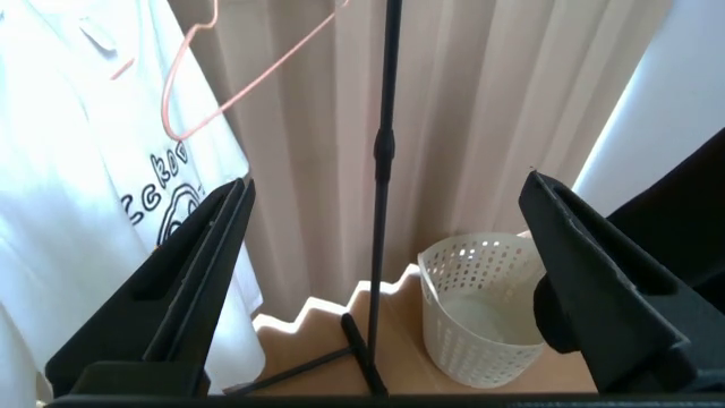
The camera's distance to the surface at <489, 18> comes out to 87 cm.
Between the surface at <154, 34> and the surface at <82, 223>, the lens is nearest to the surface at <82, 223>.
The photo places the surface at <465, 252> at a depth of 122 cm.
